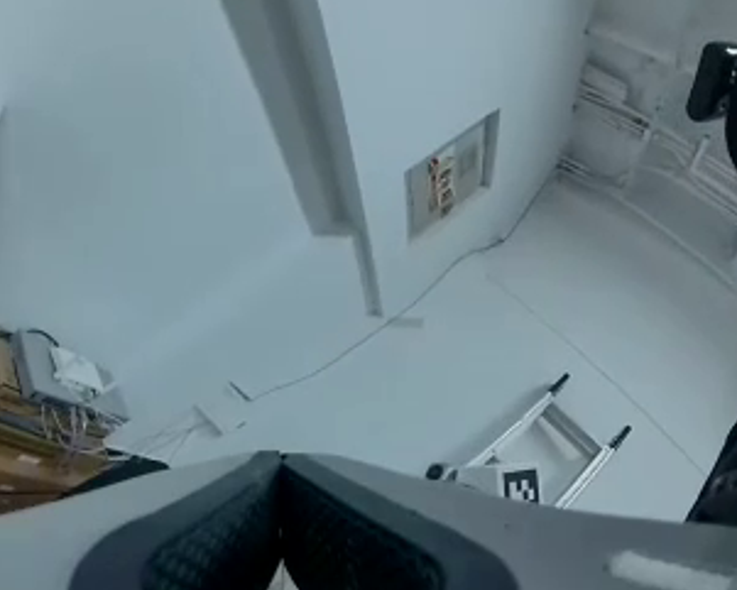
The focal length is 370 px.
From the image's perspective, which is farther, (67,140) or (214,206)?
(214,206)

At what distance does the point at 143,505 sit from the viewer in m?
0.064

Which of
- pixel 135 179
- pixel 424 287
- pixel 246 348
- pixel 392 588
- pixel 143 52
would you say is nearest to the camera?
pixel 392 588

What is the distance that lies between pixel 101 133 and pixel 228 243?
21.40 inches

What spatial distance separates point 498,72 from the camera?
1270mm

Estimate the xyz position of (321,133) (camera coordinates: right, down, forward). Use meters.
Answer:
(-0.129, -0.499, 1.077)

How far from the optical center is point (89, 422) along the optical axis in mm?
849

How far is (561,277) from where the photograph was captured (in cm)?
201.4

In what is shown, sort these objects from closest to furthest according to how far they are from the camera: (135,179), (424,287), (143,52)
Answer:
1. (143,52)
2. (135,179)
3. (424,287)

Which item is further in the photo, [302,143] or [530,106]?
[530,106]

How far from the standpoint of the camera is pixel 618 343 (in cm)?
179.9

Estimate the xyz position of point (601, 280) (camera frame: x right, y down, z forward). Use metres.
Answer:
(1.286, -0.067, 1.978)

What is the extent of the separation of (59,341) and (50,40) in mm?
876

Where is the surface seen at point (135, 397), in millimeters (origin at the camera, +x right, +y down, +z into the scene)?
(-873, 416, 1217)

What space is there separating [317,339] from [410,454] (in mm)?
667

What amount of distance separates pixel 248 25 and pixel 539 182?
1950 millimetres

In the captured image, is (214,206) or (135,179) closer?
(135,179)

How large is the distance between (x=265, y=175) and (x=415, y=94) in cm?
52.3

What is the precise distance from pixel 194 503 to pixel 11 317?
116.4 cm

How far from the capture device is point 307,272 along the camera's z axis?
1442 millimetres

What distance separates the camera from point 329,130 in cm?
105.1

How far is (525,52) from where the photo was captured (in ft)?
4.281

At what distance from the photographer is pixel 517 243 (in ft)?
7.017
